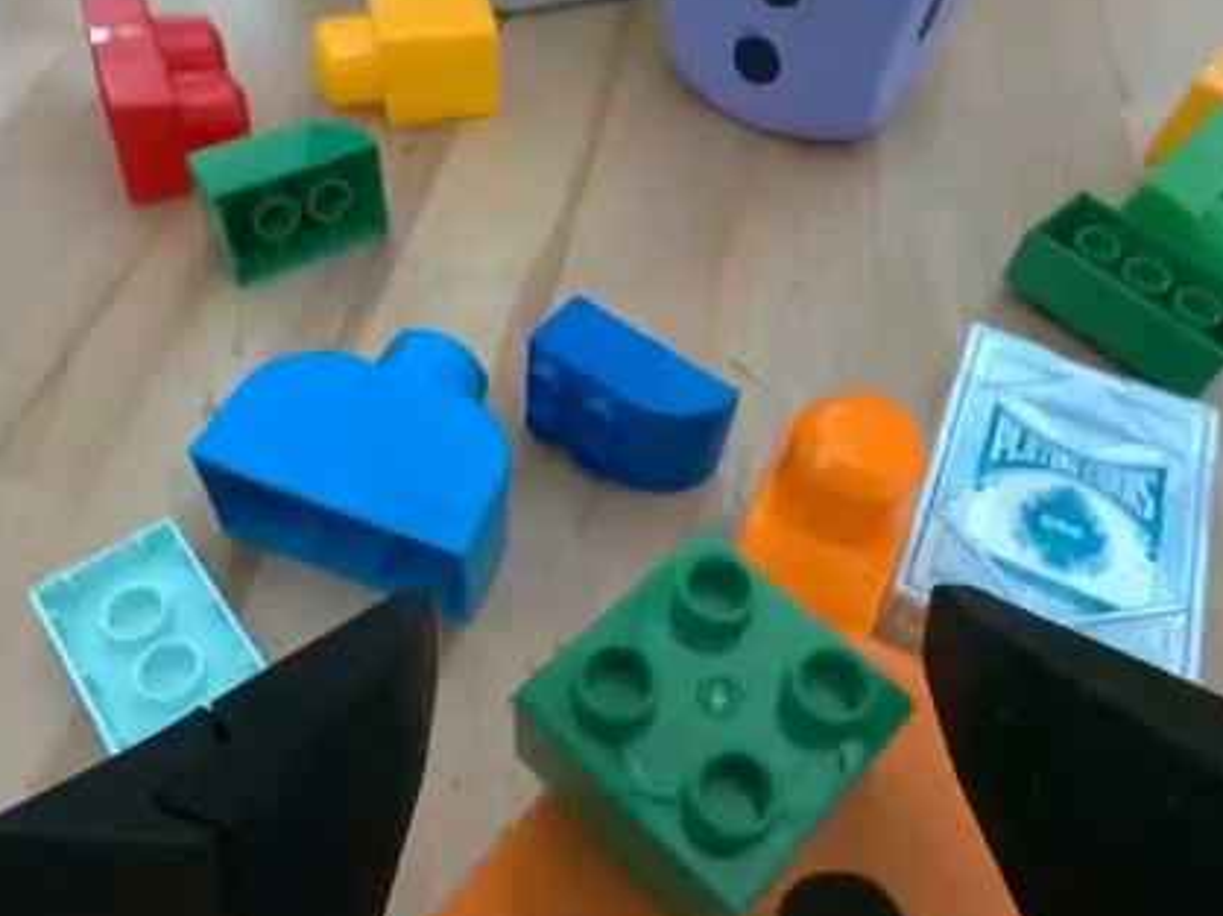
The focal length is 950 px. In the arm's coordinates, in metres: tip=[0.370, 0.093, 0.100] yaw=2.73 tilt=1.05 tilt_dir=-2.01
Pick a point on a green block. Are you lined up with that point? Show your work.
Green block: at (715, 703)
Where the gripper would land if lowered straight down: (677, 623)
Error right in the picture ≈ 0.003 m
Error up in the picture ≈ -0.010 m
Picture right, in the arm's axes = (cos(yaw), sin(yaw)) = (cos(2.73), sin(2.73)) = (-0.916, 0.400)
Picture up, in the arm's axes = (-sin(yaw), cos(yaw)) = (-0.400, -0.916)
Move = error right × picture right + error up × picture up = 0.003 × (-0.916, 0.400) + (-0.010) × (-0.400, -0.916) = (0.001, 0.010) m
Goal = tip + move = (0.370, 0.093) + (0.001, 0.010) = (0.371, 0.103) m
Length of the move = √(0.001² + 0.010²) = 0.010 m
Lined up (within 0.02 m)? 0.010 < 0.02, so yes
